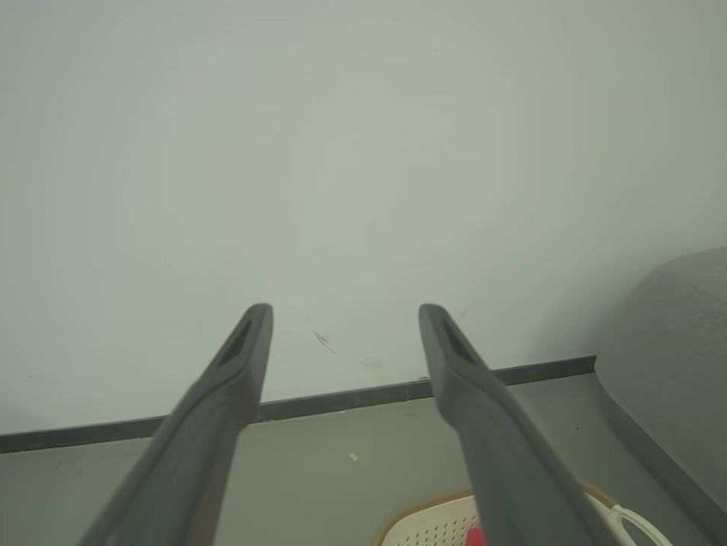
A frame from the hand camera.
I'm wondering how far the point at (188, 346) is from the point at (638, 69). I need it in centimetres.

79.3 centimetres

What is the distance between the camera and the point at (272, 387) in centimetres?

66.8 centimetres

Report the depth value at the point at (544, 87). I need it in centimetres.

49.6 centimetres

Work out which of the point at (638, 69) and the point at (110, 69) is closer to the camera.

the point at (110, 69)

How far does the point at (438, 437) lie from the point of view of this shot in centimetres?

65.4 centimetres

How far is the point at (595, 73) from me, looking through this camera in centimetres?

49.5 centimetres

